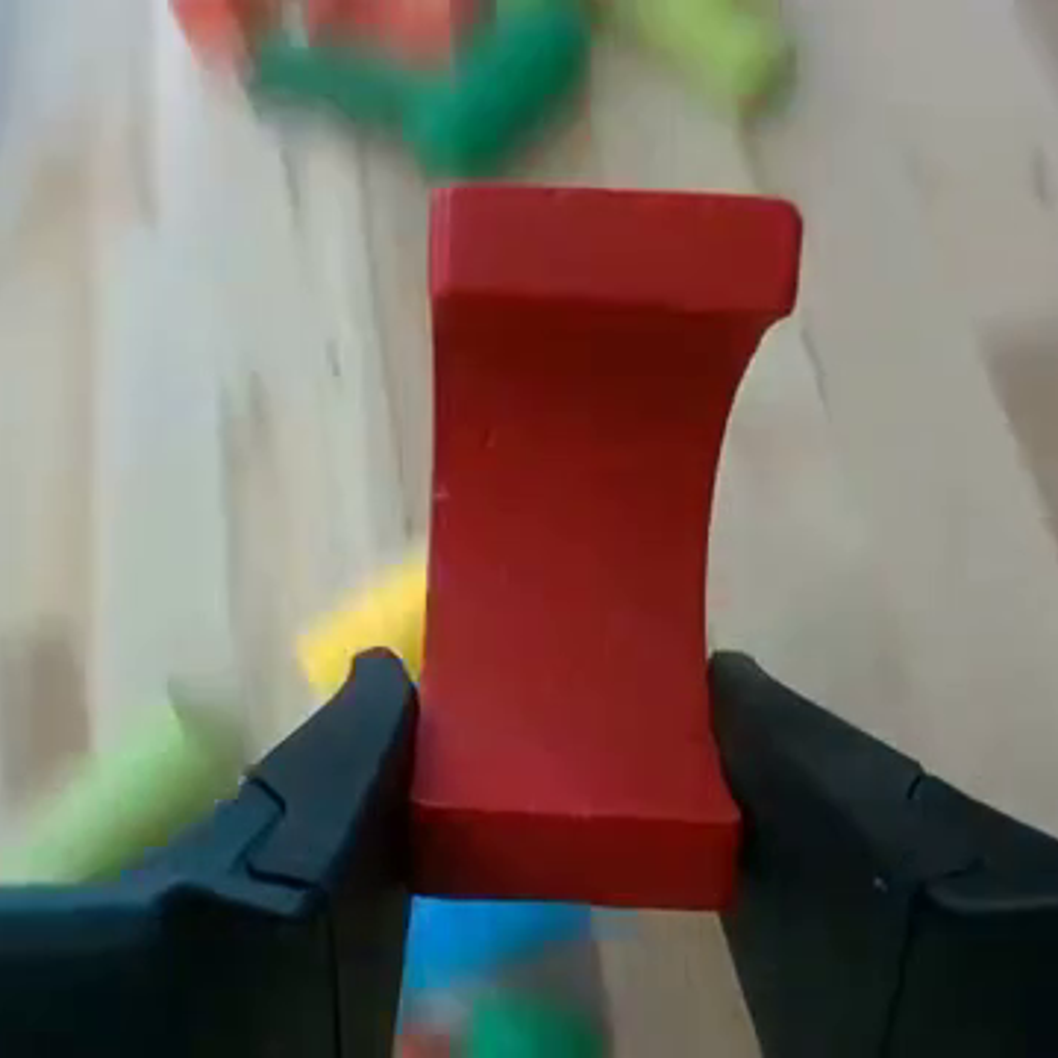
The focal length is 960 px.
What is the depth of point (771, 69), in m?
0.290
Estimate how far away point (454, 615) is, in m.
0.094
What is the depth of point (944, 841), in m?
0.063
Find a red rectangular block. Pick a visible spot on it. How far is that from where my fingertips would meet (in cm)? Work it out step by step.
Where the fingertips would meet: at (547, 704), depth: about 11.0 cm
Red rectangular block: at (609, 292), depth: about 8.2 cm
Ahead = object depth - fingertip depth = 8.2 - 11.0 = -2.8 cm
Right of the fingertips: about 0.3 cm
Down from the fingertips: about -4.0 cm
Distance = sqrt(ahead^2 + right^2 + down^2) = sqrt((-2.8)^2 + 0.3^2 + (-4.0)^2) = 4.9 cm
